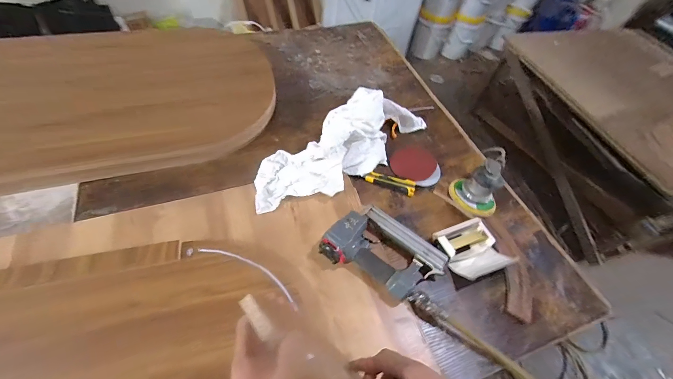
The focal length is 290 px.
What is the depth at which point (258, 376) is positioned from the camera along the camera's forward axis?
296 millimetres

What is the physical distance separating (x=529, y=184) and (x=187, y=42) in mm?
2375

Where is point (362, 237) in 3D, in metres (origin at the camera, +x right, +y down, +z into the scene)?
(0.054, 0.101, 0.609)

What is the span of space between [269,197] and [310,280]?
0.221m

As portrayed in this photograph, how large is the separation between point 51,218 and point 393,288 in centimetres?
72.4

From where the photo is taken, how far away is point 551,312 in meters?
0.585

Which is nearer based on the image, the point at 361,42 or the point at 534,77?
the point at 361,42

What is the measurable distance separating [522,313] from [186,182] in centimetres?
79.4

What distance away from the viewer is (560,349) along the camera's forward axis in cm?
137.9

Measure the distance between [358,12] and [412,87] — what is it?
4.584 feet

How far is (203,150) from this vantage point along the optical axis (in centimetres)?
82.4

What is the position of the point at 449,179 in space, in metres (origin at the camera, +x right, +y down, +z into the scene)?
(0.313, -0.029, 0.806)

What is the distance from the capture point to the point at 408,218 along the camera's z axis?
713 mm

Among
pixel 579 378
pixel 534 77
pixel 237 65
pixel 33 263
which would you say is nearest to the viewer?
pixel 33 263

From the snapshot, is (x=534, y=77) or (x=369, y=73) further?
(x=534, y=77)

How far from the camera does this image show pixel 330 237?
23.89 inches

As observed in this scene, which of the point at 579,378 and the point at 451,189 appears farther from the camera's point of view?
the point at 579,378

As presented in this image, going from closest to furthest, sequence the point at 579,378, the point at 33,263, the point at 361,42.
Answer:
the point at 33,263, the point at 361,42, the point at 579,378

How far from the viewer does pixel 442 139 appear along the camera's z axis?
83.8cm

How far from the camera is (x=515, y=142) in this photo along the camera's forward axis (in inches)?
87.12

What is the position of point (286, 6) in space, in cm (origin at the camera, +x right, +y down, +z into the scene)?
(-35.9, -132.6, 211.3)

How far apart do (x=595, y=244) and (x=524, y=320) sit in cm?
170.9

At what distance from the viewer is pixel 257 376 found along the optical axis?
296 millimetres
